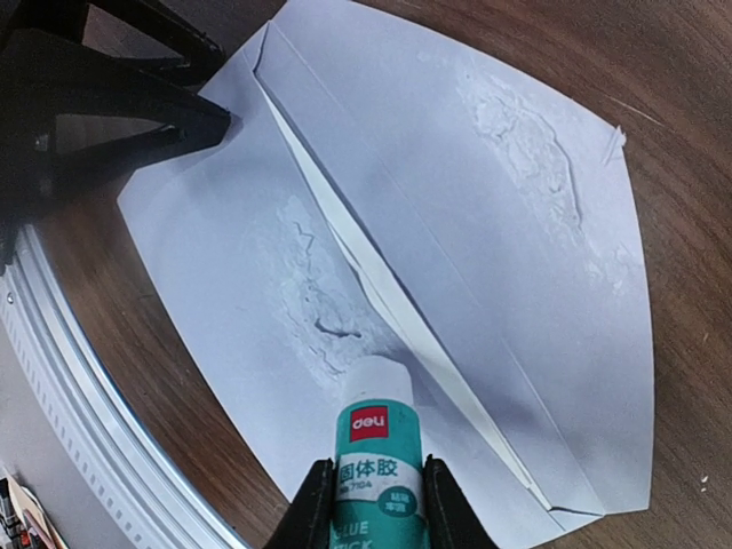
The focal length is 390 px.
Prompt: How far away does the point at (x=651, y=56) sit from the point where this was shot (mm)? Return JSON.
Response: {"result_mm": 85}

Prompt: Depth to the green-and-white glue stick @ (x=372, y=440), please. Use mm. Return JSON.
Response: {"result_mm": 85}

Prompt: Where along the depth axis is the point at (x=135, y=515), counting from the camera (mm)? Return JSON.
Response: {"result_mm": 194}

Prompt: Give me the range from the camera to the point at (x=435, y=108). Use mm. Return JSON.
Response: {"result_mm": 110}

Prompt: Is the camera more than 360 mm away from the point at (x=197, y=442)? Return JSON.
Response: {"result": false}

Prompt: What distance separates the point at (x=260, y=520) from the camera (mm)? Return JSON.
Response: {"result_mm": 155}

